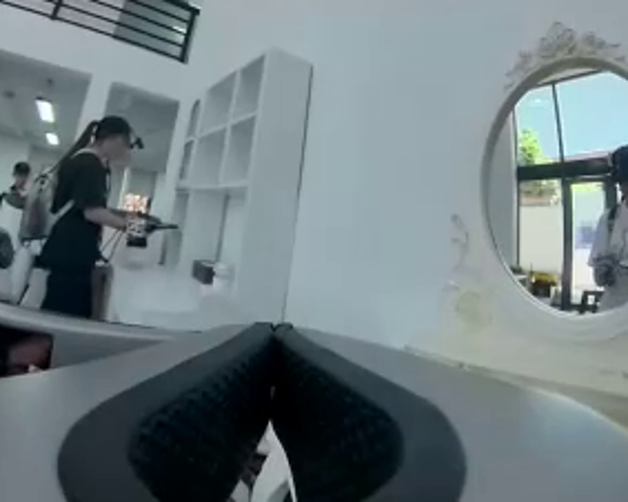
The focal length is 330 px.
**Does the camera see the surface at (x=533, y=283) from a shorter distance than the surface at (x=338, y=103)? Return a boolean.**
true

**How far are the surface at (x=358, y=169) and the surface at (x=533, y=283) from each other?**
0.69 m

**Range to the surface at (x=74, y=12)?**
2.41 m

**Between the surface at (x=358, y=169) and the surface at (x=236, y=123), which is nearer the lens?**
the surface at (x=358, y=169)

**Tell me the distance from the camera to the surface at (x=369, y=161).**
1.16 m

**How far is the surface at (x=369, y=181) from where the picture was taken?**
1.16 m

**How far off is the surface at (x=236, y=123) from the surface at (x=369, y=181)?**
0.71 m

